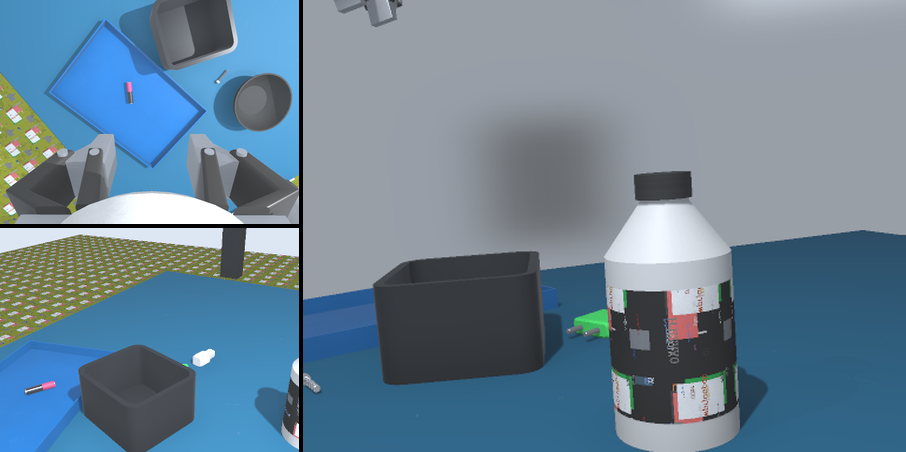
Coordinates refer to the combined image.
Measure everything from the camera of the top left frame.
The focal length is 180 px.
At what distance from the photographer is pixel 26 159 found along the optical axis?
4.043ft

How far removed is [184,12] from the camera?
13.81 inches

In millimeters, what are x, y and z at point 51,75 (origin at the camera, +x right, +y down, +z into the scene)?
(-199, -74, 364)

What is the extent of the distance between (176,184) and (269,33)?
1.299 ft

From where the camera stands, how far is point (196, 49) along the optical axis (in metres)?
0.37

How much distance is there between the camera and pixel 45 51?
35.3cm

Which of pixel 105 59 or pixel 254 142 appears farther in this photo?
pixel 254 142

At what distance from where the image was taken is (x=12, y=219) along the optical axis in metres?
1.34

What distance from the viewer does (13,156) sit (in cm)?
122.2

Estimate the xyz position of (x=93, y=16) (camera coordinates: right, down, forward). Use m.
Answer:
(-0.107, -0.184, 0.344)

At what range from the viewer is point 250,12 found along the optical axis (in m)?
0.36

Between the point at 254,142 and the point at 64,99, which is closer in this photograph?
the point at 64,99

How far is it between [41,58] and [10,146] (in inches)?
45.63

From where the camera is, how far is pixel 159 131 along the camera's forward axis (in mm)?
406

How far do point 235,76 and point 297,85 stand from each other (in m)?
0.15

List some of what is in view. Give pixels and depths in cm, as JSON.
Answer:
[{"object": "bowl", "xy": [262, 101], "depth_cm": 40.6}, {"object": "bin", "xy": [192, 31], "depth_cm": 36.0}, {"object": "bolt", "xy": [222, 76], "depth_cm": 38.4}, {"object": "battery", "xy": [130, 92], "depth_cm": 37.0}, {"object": "tray", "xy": [108, 97], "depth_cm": 38.0}]

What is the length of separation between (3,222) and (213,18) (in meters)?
1.86

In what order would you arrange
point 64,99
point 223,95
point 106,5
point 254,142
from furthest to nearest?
point 254,142
point 223,95
point 64,99
point 106,5
